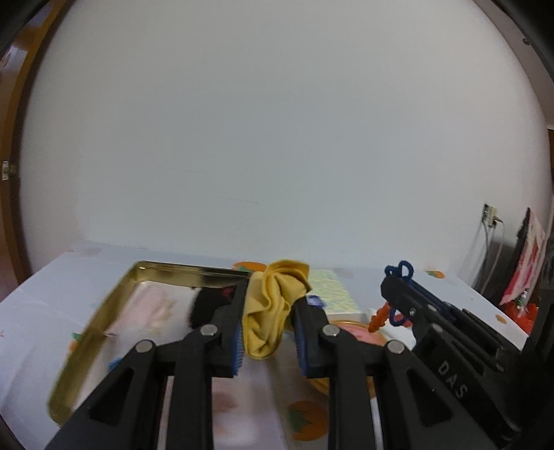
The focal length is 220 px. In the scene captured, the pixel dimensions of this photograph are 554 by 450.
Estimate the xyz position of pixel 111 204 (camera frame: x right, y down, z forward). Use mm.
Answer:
(-383, -53, 391)

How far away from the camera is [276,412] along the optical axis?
14.3cm

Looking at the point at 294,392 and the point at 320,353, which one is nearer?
the point at 320,353

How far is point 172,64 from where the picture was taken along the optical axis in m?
0.33

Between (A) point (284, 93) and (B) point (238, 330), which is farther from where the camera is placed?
(A) point (284, 93)

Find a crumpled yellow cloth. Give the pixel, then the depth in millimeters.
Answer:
(275, 305), 87 millimeters

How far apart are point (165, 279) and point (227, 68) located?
16.70 inches

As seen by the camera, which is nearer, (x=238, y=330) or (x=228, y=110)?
(x=238, y=330)

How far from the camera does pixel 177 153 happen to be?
0.39 m

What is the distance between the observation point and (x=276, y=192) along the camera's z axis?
1.460 feet

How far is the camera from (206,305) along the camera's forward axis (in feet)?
0.84

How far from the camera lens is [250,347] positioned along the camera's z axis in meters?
0.08

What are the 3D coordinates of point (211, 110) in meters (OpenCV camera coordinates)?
(-0.129, -0.233, 0.378)

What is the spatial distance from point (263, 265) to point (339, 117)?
1.206ft

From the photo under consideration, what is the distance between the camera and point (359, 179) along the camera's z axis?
0.46 m

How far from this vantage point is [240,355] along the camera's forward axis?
0.231 feet

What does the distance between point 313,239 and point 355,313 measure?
0.25 meters

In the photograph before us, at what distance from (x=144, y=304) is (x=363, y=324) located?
273 millimetres
